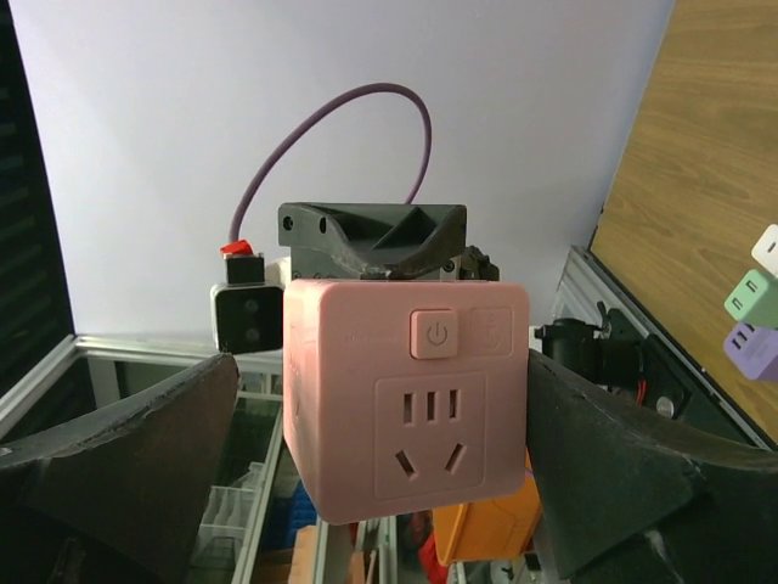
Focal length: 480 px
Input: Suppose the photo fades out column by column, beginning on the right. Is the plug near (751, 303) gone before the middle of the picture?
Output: yes
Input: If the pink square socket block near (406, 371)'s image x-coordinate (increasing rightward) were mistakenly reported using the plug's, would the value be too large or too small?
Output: too large
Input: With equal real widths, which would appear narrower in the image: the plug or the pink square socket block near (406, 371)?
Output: the plug
